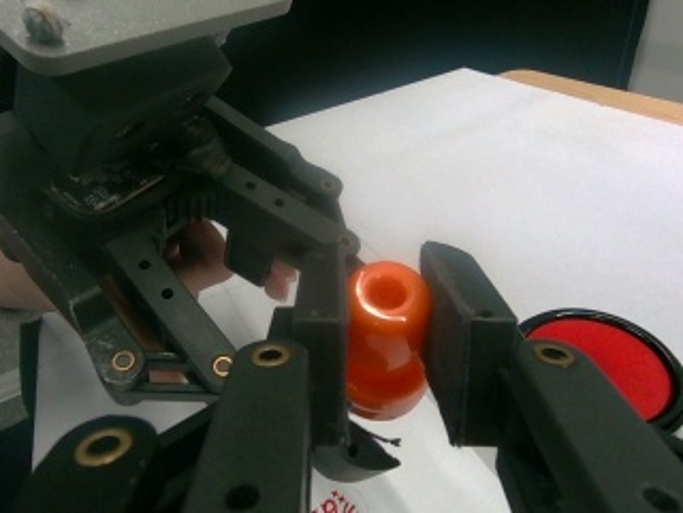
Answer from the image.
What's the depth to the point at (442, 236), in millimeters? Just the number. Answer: 301
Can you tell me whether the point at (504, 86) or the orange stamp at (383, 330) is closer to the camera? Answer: orange stamp at (383, 330)
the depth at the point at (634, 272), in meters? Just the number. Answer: 0.250
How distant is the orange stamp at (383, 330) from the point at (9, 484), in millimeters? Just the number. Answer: 292
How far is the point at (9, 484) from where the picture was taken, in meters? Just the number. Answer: 0.267
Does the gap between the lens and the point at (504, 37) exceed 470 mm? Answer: yep
